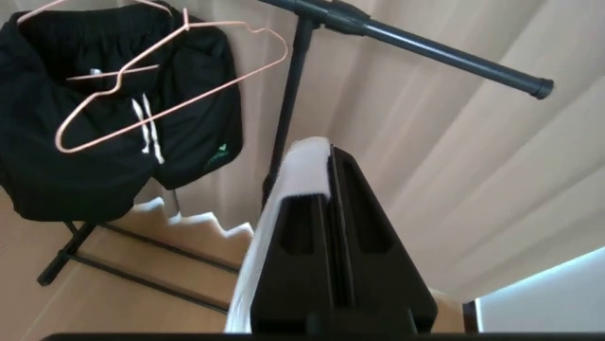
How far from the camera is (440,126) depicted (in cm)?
75.8

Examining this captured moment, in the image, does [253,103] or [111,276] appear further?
[111,276]

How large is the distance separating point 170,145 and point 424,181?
70.4 centimetres

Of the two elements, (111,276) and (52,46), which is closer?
(52,46)

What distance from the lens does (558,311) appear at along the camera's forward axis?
3.316 ft

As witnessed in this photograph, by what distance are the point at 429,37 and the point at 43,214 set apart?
91.0 cm

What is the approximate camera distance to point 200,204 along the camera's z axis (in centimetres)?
137.5

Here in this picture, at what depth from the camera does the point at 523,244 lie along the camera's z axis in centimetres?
102.7

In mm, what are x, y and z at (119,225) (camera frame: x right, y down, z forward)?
(-806, 254, 1372)

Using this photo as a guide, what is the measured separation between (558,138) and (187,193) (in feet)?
3.999

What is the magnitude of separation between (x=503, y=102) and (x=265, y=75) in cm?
55.7

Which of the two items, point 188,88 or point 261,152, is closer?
point 188,88

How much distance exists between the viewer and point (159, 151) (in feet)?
2.221

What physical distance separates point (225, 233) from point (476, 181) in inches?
42.35

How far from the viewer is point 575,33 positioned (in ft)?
1.778

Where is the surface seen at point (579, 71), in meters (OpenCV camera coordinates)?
(0.535, -0.186, 0.586)

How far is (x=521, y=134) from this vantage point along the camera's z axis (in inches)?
28.33

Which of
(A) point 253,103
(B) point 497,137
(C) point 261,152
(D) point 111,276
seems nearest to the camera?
(B) point 497,137

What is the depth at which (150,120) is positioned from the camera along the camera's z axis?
60.0cm

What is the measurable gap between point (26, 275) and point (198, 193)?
707 millimetres

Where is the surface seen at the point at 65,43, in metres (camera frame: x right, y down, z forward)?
(-0.370, -0.198, 0.485)

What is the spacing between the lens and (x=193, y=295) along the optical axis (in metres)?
1.260

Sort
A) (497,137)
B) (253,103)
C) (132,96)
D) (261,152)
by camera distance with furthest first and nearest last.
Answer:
(261,152) → (253,103) → (497,137) → (132,96)
